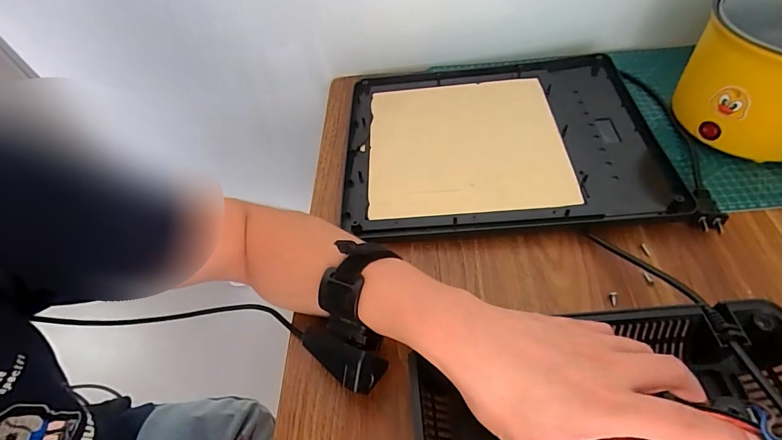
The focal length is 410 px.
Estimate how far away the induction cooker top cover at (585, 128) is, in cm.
48.6
